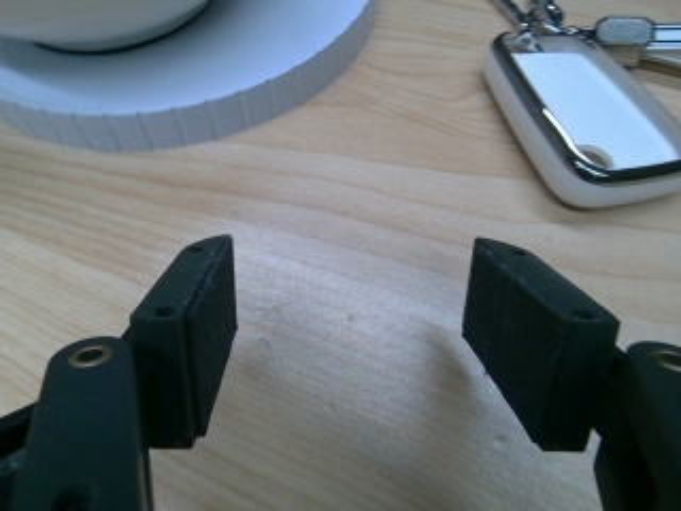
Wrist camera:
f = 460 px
In this image, the depth of the spot at pixel [403, 188] is roughly 14.0cm.
Comparing the spot at pixel [590, 484] with the spot at pixel [435, 126], the nearer to the camera is the spot at pixel [590, 484].
Along the camera's viewing axis, the spot at pixel [35, 139] is 14.6cm out.
In this image, the depth of the spot at pixel [111, 26] is roughly 12.5cm.
The camera sees the spot at pixel [388, 394] at a depth of 10.9cm.
